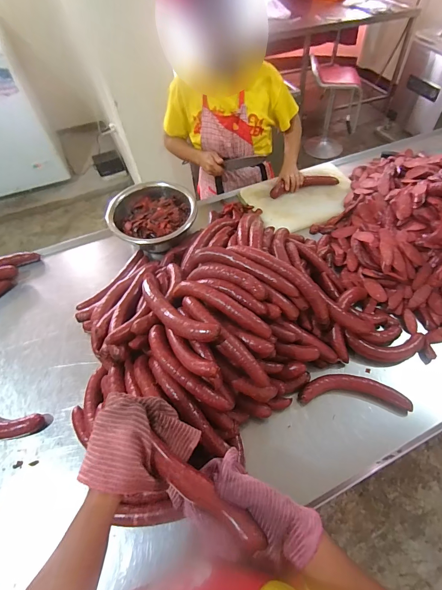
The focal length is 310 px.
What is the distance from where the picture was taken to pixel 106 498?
17.15 inches

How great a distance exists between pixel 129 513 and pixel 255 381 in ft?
1.217

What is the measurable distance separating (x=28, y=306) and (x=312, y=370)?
0.916 metres

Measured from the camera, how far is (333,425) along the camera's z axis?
2.322 ft

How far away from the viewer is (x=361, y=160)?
4.418 feet

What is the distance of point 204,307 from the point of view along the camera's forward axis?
71.1 cm

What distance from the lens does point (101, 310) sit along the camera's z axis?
878mm

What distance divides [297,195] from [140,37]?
1.103 m

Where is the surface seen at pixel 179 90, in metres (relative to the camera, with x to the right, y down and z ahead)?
(-0.135, -0.716, 1.202)

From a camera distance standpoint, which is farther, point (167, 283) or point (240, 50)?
point (240, 50)

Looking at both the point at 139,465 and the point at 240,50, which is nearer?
the point at 139,465

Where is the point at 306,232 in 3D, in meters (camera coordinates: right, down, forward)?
(0.308, -0.216, 1.087)

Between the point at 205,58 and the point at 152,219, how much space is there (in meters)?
0.553

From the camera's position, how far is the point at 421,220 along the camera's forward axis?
2.929 ft

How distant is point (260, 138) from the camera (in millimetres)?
1229

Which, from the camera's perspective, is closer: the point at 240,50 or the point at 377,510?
the point at 240,50

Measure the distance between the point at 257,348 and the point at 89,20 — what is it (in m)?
1.708

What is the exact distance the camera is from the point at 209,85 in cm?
112.9

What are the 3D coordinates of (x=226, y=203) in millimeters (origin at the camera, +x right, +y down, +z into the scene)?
(31, -341, 1229)

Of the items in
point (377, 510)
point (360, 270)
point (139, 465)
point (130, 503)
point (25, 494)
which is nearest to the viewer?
point (139, 465)

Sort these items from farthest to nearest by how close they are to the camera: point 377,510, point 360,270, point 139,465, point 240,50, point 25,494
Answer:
point 377,510
point 240,50
point 360,270
point 25,494
point 139,465

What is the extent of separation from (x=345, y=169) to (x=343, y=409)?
1.092m

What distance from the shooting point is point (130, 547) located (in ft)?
1.963
